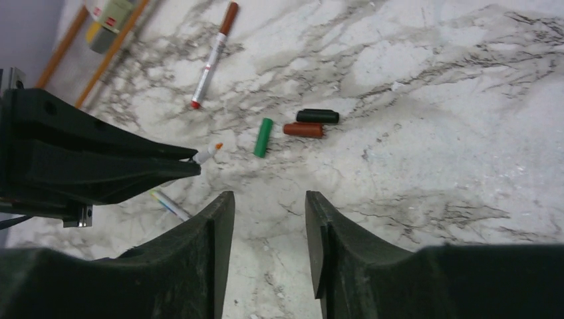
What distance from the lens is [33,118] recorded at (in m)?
0.15

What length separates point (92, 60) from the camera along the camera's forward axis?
530 mm

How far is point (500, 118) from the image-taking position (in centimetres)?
21.0

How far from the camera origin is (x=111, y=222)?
418mm

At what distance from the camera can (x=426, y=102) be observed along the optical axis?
0.24 meters

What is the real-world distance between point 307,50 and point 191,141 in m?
0.18

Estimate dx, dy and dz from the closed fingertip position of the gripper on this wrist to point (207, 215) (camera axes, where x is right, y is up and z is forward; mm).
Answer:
(-22, -2, -41)

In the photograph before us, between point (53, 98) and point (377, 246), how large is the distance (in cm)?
19.2

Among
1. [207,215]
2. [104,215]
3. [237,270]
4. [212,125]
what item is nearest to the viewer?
[207,215]

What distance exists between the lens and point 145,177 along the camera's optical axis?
0.719ft

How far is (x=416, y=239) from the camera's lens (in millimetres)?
223

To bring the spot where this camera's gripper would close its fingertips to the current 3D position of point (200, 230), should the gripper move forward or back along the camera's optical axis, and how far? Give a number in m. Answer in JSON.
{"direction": "back", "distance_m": 0.057}

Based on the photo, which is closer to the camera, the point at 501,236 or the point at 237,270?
the point at 501,236

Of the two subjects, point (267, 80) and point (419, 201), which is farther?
point (267, 80)

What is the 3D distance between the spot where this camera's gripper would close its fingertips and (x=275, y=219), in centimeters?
14.3

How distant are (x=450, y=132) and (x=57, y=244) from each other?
597mm

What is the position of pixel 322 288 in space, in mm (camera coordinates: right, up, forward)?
(15, -49, 111)

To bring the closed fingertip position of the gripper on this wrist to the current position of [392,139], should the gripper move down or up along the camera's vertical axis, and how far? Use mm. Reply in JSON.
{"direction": "up", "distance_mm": 37}

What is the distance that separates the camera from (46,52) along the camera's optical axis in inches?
24.72

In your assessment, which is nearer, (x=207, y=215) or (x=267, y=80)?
(x=207, y=215)

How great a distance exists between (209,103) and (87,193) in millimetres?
194

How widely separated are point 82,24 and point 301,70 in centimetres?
50.8

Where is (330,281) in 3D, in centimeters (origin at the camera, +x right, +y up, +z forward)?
(1.5, -3.8, 9.2)

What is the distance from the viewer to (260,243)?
11.43 inches

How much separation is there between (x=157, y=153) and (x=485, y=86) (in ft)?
0.84

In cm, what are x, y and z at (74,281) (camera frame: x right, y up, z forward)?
(-3.0, -1.7, 4.1)

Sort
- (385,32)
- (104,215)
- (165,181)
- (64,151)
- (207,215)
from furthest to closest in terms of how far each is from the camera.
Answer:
(104,215) → (385,32) → (165,181) → (64,151) → (207,215)
